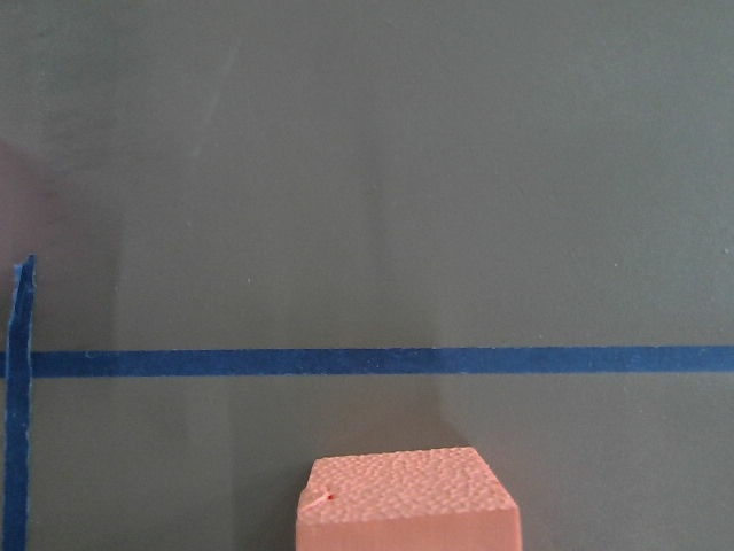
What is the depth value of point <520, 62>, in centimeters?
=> 20.8 cm.
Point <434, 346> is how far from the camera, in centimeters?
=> 20.1 cm.
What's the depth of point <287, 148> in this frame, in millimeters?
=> 206 mm.
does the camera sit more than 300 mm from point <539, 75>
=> No.
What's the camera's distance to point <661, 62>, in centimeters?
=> 20.8 cm.
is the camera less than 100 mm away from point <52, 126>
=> No.
